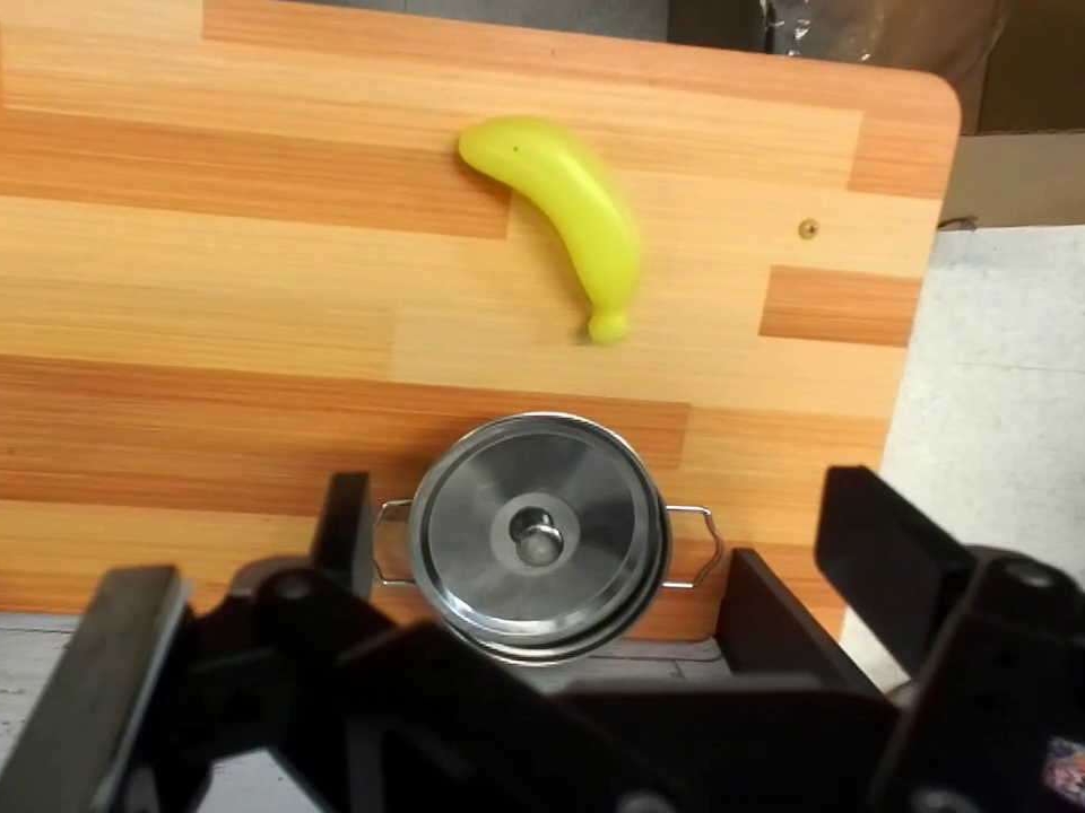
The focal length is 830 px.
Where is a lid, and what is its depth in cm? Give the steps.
Pixel: (536, 521)
Edge pixels: (429, 602), (647, 472)
Size in pixels = √((647 − 429)² + (602 − 472)²) = 254 px
True size ≈ 10.1 cm
Depth = focal length × true size ÷ size in pixels = 830 × 10.1 ÷ 254 = 33.0 cm
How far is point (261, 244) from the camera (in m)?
0.321
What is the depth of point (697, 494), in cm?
36.1
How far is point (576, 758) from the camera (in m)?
0.075
